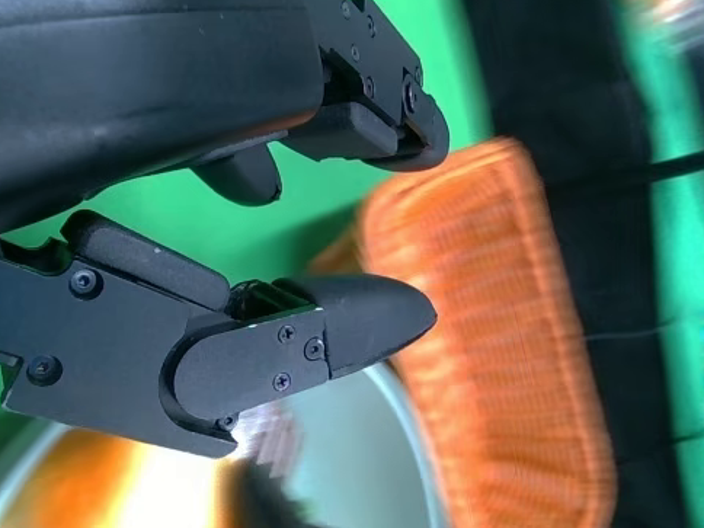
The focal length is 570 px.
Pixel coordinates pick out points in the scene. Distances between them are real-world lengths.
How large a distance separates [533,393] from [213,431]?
371mm

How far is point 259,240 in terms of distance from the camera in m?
0.327

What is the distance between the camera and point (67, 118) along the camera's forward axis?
6.2cm

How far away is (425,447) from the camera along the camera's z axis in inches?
10.23

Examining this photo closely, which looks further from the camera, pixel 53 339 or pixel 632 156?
pixel 632 156

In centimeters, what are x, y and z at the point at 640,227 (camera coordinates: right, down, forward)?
(39.8, -5.0, 79.4)

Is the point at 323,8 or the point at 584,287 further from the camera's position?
the point at 584,287

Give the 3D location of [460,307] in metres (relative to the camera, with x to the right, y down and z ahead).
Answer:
(0.082, 0.033, 0.436)

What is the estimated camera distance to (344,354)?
0.113m

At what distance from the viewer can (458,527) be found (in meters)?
0.283

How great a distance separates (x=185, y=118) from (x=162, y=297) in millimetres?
33

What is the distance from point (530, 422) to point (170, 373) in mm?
393

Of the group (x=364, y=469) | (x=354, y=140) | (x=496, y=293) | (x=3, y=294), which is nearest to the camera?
(x=3, y=294)

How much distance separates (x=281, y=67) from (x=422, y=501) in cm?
22.4

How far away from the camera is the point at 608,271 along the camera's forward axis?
0.835 meters

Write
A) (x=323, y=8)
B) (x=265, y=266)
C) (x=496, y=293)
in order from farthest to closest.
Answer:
(x=496, y=293)
(x=265, y=266)
(x=323, y=8)

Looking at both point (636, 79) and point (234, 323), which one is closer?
point (234, 323)

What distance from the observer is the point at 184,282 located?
10.0 cm

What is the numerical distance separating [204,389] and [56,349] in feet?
0.081

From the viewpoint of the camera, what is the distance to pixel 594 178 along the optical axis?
808 mm

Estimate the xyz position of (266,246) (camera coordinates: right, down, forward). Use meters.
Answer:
(-0.049, -0.010, 0.330)

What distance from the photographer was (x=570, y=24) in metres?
0.766

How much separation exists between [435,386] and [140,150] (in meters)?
0.375
